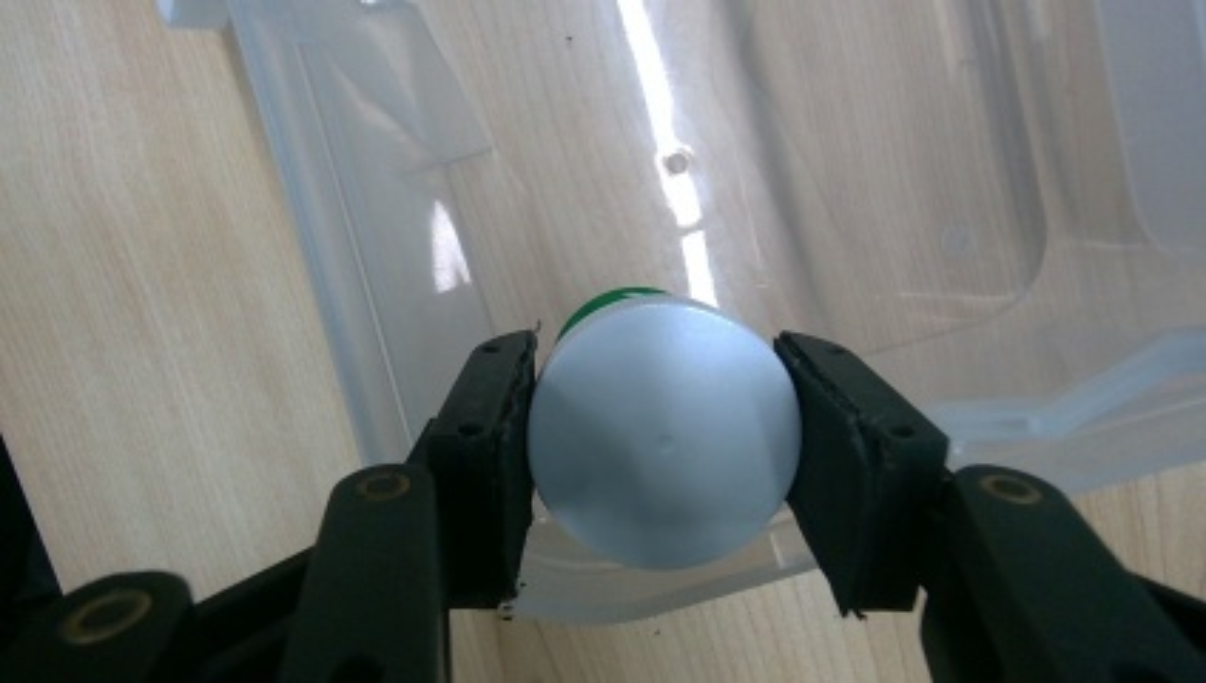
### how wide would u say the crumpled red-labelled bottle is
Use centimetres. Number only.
no crumpled red-labelled bottle in view

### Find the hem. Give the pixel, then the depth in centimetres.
not in the image

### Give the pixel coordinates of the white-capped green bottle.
664,433

